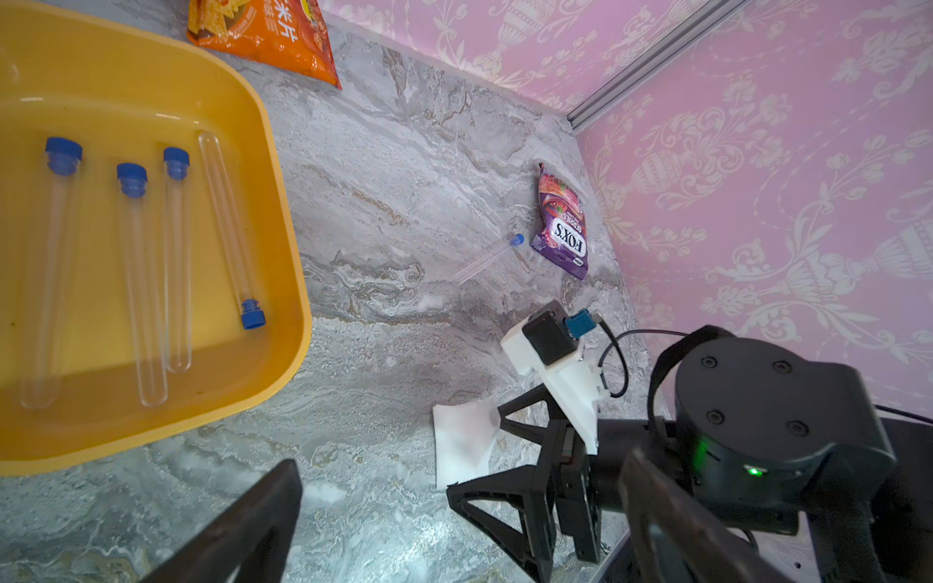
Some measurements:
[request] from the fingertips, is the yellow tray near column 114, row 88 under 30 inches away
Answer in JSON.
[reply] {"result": true}
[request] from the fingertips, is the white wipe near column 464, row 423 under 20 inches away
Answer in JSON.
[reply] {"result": true}
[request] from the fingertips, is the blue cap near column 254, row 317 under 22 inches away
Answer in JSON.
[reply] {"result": true}
